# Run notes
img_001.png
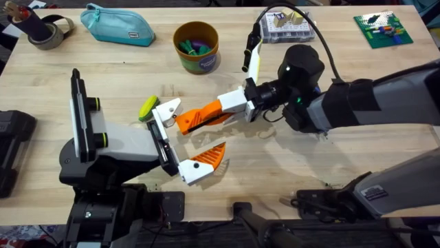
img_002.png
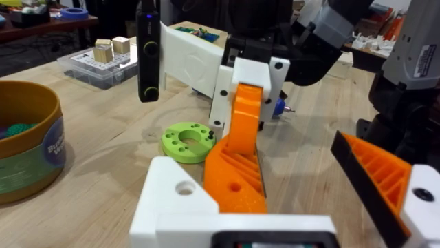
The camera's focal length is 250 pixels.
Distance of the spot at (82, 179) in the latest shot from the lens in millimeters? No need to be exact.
about 334mm
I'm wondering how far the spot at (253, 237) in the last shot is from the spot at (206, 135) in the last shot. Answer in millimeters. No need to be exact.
about 352mm
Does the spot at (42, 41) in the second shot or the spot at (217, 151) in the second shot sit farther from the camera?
the spot at (42, 41) in the second shot
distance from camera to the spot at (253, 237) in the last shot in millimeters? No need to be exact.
about 64mm
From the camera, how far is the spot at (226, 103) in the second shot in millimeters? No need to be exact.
about 223mm
